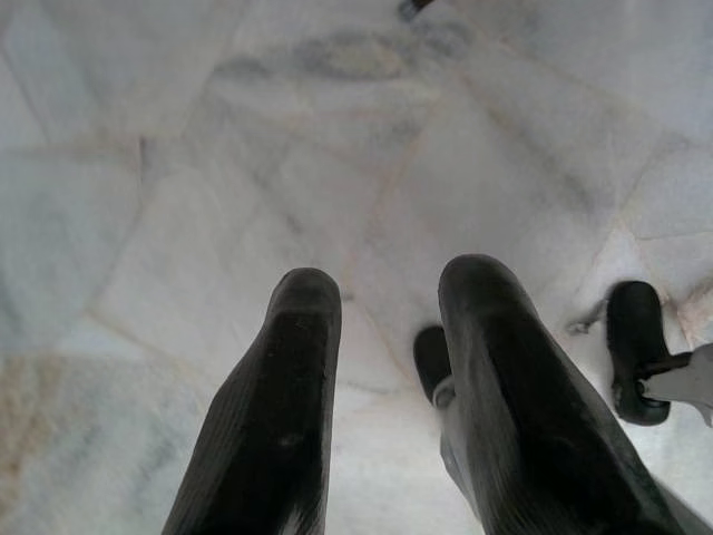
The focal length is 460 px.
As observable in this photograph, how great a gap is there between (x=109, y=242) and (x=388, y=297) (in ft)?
1.425

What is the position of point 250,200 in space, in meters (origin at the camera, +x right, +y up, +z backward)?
(-0.164, 0.099, -0.677)

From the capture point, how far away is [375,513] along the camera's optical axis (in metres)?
0.649

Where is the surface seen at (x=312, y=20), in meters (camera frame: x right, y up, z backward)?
(-0.072, 0.372, -0.682)

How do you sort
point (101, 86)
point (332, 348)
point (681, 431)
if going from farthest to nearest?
point (101, 86), point (681, 431), point (332, 348)

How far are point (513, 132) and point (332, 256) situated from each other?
1.039ft

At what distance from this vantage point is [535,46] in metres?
0.653

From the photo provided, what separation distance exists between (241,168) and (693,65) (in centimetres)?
66.8

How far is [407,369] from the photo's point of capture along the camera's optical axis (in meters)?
0.648

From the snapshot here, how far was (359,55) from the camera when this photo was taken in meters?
0.673

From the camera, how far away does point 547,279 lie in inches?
25.17

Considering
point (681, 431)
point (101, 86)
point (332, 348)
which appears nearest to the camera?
point (332, 348)

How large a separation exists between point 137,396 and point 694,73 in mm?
938

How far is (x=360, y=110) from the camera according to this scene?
2.194 ft

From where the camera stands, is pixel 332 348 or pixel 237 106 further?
pixel 237 106

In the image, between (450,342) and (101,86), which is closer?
(450,342)

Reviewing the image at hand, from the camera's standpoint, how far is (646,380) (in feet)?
1.773

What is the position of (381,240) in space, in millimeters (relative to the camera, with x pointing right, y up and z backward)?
(31, 38, -658)

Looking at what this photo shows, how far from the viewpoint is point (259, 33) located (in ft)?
2.263

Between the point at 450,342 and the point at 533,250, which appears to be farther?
the point at 533,250

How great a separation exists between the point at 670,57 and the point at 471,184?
1.096 feet

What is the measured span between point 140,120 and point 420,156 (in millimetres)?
435

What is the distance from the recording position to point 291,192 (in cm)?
67.2
